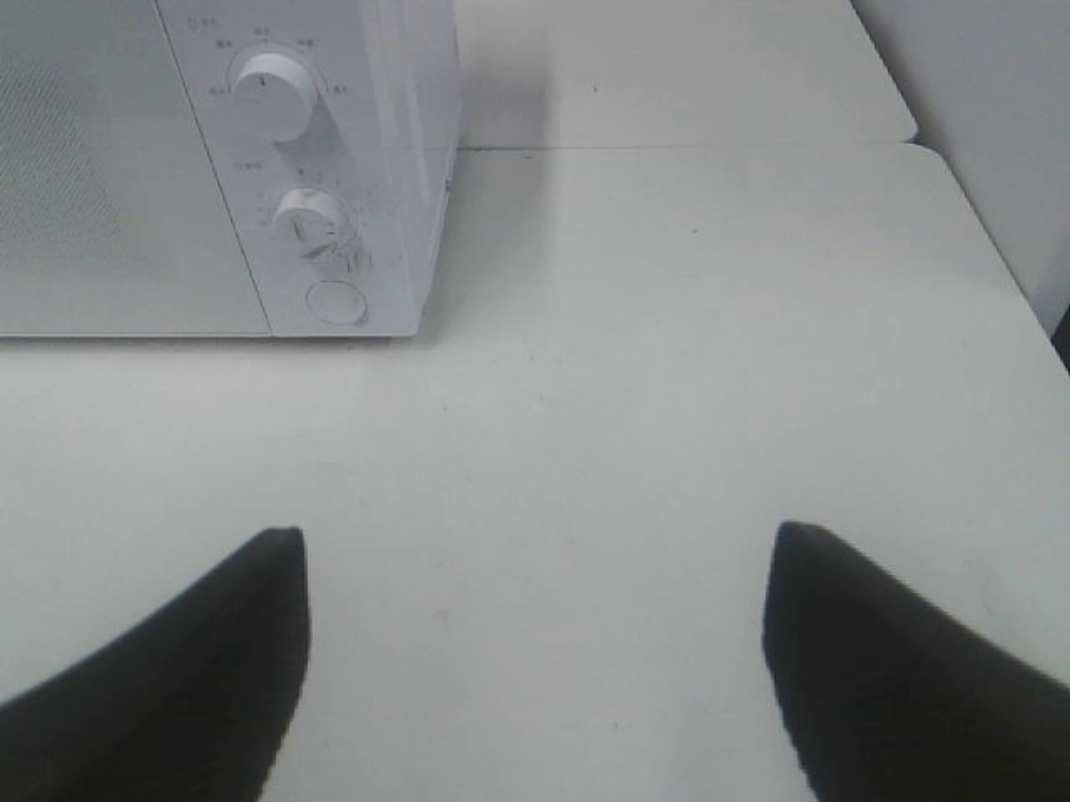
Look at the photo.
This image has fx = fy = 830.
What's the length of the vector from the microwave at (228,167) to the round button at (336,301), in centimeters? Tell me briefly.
The distance separating the microwave at (228,167) and the round button at (336,301) is roughly 10.0 cm.

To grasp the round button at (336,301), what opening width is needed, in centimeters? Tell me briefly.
The real width of the round button at (336,301) is roughly 3.6 cm.

